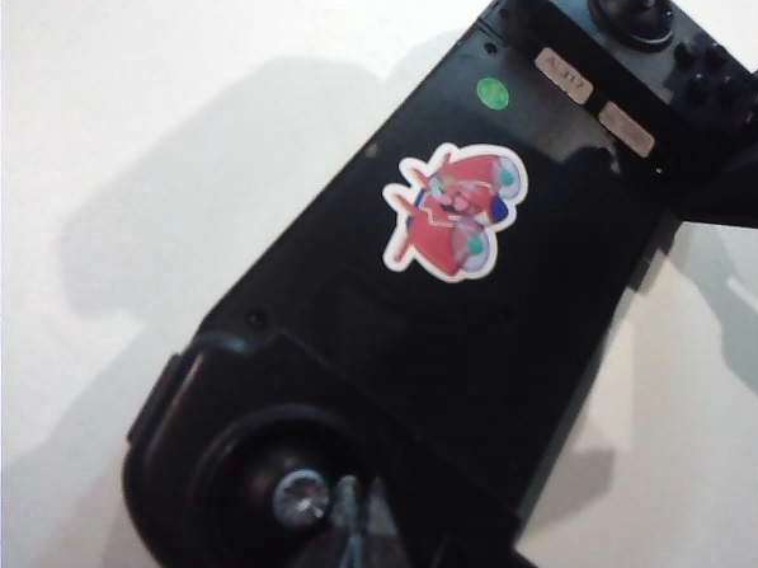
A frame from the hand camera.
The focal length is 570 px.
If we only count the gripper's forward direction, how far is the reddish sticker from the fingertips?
2.9 inches
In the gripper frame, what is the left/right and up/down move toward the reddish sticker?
0.8 inches to the right, 1.0 inches up
